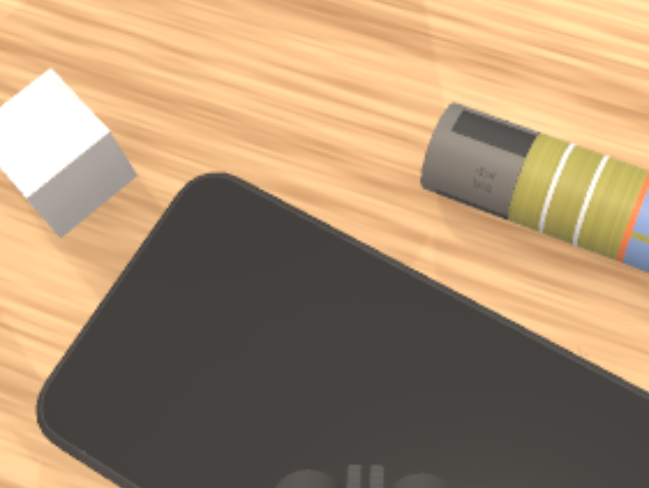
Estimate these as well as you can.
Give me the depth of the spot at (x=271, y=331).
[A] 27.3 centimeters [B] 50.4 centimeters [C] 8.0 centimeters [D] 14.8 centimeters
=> A
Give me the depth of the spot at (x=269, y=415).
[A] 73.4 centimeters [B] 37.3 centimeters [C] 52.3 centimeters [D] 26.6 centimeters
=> D
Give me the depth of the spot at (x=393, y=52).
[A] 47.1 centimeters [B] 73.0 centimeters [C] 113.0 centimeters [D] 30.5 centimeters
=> D
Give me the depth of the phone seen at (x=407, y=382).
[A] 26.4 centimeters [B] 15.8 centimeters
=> A
